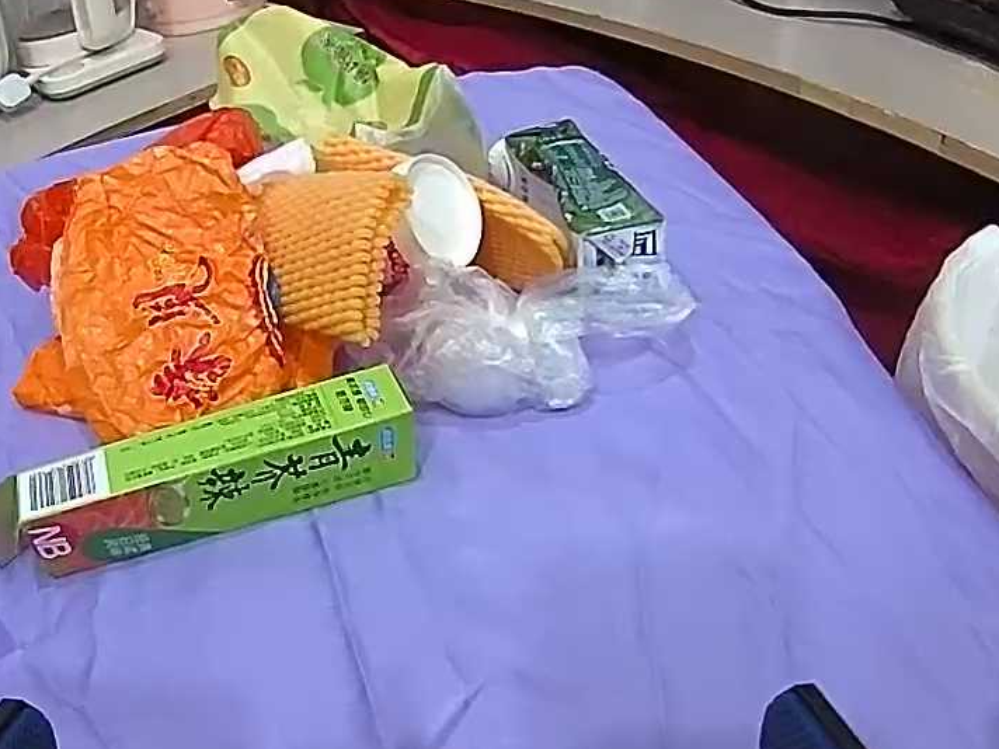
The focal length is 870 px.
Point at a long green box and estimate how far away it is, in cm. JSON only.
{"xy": [201, 493], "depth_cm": 30.2}
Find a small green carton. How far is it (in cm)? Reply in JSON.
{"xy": [580, 192], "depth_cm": 39.6}
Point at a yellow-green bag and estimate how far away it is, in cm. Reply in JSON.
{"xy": [341, 75], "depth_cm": 46.6}
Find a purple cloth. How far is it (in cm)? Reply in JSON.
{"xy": [372, 683], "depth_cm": 27.5}
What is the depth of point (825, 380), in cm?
36.6
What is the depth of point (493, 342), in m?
0.34
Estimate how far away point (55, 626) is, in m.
0.30
